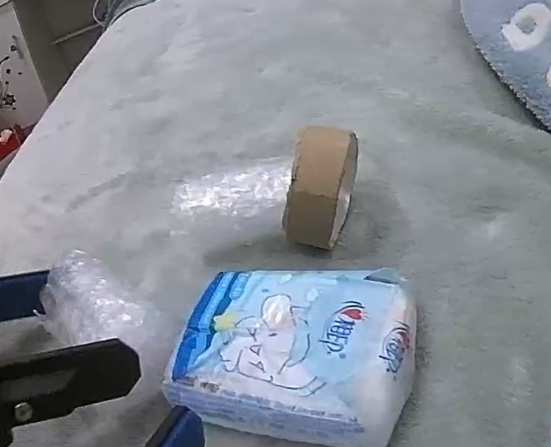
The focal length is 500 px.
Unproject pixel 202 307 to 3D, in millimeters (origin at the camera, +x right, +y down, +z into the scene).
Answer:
(-25, 28, 165)

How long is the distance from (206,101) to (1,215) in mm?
169

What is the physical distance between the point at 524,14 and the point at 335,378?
0.26m

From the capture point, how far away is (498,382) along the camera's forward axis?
0.427 feet

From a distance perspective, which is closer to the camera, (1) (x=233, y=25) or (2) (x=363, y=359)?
(2) (x=363, y=359)

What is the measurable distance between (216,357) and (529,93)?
20.4 centimetres

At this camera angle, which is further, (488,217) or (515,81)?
(515,81)

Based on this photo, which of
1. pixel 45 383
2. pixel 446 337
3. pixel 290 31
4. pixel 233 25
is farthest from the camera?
pixel 233 25

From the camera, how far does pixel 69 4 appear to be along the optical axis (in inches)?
62.19

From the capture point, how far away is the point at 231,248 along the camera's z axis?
20.9 cm

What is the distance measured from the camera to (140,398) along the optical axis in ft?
0.52

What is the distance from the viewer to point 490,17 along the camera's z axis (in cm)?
29.7

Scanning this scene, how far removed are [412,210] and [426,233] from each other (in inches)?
0.60

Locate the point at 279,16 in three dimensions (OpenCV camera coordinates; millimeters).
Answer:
(-3, -224, 507)

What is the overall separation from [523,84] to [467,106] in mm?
34

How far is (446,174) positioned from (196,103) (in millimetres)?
203

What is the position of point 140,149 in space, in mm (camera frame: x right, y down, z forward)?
(-89, -48, 314)

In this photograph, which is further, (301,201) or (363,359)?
(301,201)

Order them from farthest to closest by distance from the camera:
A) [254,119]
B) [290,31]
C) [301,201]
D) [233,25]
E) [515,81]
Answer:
[233,25]
[290,31]
[254,119]
[515,81]
[301,201]

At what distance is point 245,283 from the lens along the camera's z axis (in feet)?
0.55

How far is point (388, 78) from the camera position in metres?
0.31

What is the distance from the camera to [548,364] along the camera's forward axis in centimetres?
12.9

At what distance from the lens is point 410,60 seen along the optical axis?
331mm
